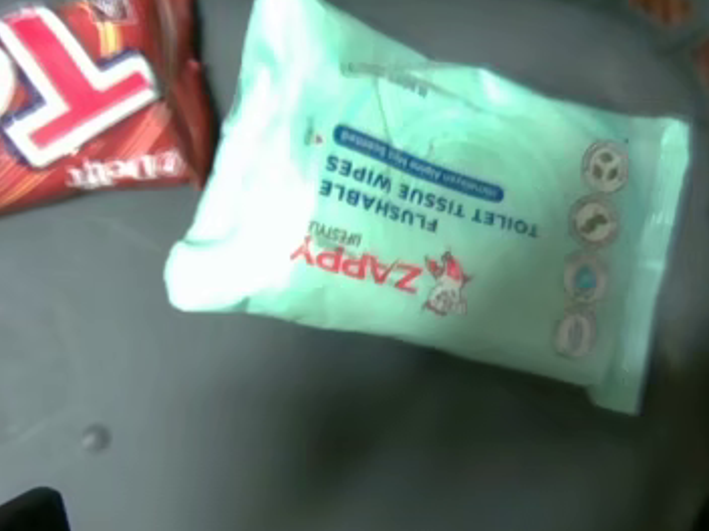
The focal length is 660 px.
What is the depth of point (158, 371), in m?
0.175
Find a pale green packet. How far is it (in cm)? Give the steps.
Position in the image: (436, 212)
Edge pixels: (401, 339), (465, 66)
Apparent size = sqrt((465 - 401)**2 + (339 - 66)**2) = 280 px
Physical size ~ 7.9 cm
Depth = focal length * physical size / apparent size = 660 * 7.9 / 280 = 18.6 cm
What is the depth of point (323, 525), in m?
0.184
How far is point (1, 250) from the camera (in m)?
0.166
